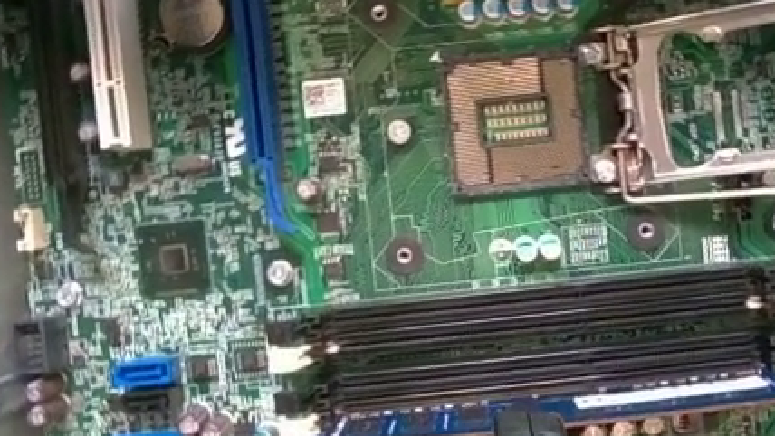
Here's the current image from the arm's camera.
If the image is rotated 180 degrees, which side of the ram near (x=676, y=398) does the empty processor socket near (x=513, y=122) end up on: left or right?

Right.

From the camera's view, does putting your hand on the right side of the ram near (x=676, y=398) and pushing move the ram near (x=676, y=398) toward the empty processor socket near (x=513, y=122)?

Yes.

